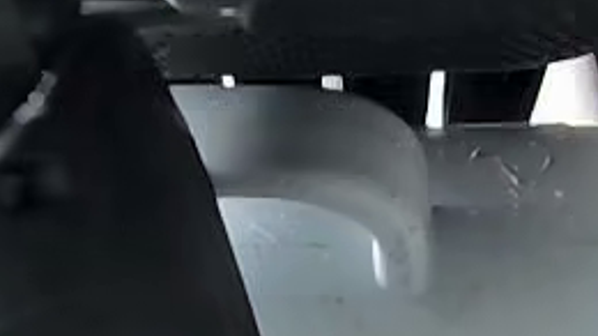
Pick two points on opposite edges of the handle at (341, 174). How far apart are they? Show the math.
True size ≈ 3.1 cm
Edges: (224, 110), (430, 222)
Size in the image = √((430 - 224)² + (222 - 110)²) = 234 px
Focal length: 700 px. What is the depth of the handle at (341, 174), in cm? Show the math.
Depth = focal length × true size / size in the image = 700 × 3.1 / 234 = 9.3 cm
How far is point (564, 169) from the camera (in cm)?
10.9
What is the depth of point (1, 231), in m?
0.050
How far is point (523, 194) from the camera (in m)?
0.106
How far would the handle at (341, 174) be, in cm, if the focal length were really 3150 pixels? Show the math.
Depth = focal length × true size / size in the image = 3150 × 3.1 / 234 = 41.7 cm
